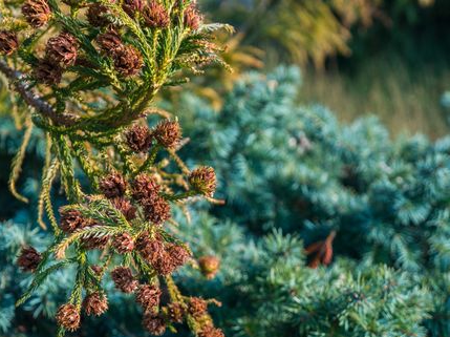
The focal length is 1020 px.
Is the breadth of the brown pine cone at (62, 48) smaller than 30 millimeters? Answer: Yes
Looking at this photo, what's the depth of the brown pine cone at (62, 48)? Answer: 583 millimeters
